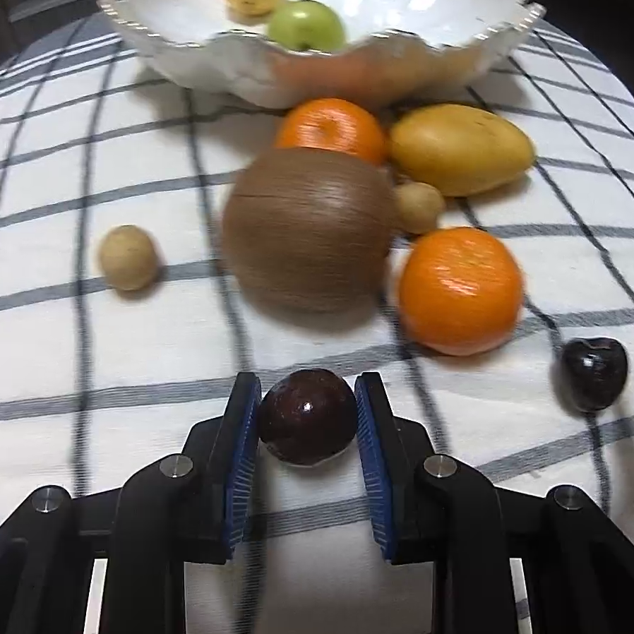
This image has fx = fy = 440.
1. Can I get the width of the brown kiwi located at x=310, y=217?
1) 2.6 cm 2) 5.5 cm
2
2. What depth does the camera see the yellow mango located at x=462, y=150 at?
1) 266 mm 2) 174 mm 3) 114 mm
2
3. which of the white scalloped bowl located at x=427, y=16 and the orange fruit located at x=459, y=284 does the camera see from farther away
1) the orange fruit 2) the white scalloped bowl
2
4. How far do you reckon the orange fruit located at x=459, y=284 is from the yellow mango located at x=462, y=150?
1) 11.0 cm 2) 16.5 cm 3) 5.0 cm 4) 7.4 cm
4
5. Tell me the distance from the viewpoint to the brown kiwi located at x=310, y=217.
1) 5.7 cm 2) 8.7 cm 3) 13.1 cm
3
